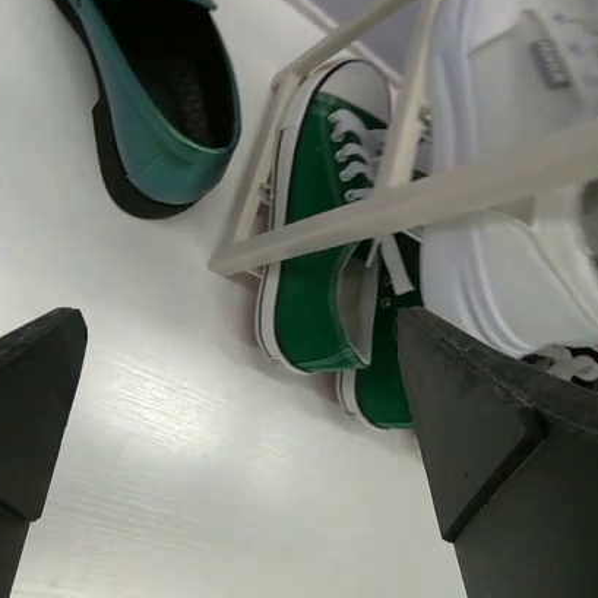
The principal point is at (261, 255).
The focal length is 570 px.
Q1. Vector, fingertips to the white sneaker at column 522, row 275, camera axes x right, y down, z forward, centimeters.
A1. (11.3, -0.8, 8.3)

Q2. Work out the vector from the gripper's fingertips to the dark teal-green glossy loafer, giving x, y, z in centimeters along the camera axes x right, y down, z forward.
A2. (-4.4, -11.0, 22.4)

